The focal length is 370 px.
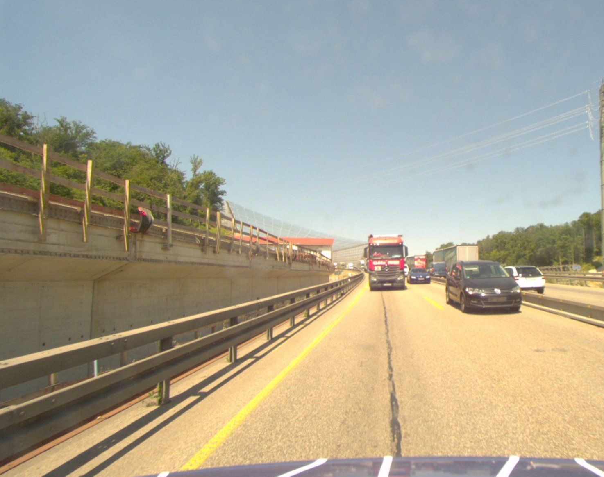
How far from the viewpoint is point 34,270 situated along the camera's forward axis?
31.3ft

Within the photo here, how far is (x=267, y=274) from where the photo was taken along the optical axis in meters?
26.7

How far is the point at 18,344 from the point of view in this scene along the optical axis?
394 inches

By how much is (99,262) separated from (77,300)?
1.52 m

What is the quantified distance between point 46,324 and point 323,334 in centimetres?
673

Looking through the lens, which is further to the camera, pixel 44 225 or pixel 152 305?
pixel 152 305

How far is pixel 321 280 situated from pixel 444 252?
2072cm

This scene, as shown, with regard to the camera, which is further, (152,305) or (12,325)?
(152,305)

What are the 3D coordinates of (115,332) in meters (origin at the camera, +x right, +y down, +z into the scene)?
(-5.43, 2.98, 12.95)

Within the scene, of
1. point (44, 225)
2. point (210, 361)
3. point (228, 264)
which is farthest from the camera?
point (228, 264)

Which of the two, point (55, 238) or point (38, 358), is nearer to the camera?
point (55, 238)

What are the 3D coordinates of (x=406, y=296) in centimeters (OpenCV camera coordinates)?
(595, 320, 1989)

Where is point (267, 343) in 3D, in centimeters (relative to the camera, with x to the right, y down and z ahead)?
(-66, 237, 862)

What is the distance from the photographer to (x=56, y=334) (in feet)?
36.0

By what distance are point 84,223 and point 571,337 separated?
37.4 feet

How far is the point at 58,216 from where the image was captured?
9.92 meters

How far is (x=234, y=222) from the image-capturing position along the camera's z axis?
1909cm

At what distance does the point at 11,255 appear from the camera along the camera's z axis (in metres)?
8.78

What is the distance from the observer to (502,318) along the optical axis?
9.92 m

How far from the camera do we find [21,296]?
10162mm

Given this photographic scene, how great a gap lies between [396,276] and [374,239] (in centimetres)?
306

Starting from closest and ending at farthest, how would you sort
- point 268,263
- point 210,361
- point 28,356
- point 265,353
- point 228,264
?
point 210,361 → point 265,353 → point 28,356 → point 228,264 → point 268,263

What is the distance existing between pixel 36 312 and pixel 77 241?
1.97m
